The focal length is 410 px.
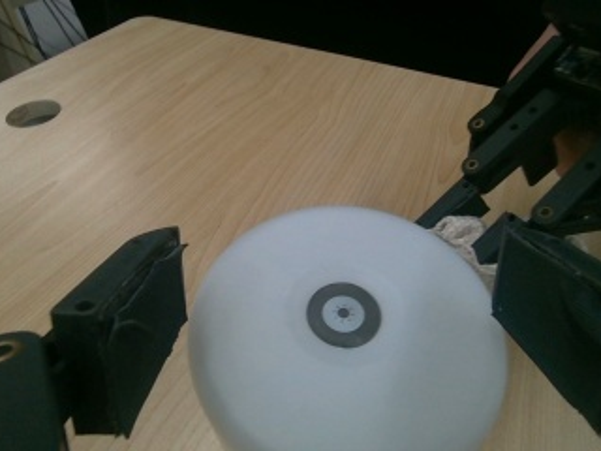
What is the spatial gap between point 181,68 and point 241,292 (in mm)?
411

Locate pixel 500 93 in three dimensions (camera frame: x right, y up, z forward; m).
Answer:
(0.093, 0.062, 0.190)

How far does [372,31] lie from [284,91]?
24.2 centimetres

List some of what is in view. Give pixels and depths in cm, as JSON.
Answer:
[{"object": "container", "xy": [348, 329], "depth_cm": 10.2}]

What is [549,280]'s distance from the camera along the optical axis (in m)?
0.075

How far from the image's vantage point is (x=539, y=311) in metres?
0.076

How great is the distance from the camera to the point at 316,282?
0.110 meters

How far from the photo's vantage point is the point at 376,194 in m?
0.314

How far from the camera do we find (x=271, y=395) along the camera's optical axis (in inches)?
3.60

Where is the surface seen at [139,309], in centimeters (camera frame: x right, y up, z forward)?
(-3.0, -1.6, 7.5)

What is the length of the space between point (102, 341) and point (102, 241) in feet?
0.775

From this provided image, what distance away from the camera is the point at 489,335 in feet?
0.296

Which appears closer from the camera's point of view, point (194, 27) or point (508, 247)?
point (508, 247)

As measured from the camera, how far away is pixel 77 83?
426mm

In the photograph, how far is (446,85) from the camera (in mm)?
432

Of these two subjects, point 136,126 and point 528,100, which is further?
point 136,126

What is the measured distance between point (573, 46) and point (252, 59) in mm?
360

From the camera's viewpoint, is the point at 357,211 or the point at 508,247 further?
the point at 357,211
